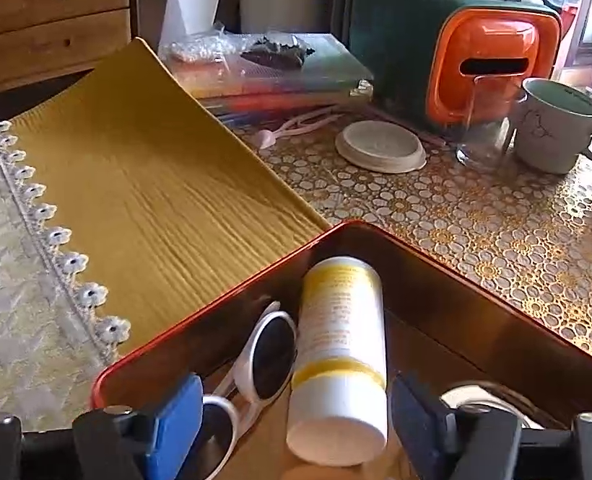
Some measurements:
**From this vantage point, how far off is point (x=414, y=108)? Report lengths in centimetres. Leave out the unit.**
51.1

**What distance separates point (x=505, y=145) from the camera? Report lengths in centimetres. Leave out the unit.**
51.6

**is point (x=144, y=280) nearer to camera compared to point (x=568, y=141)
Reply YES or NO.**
YES

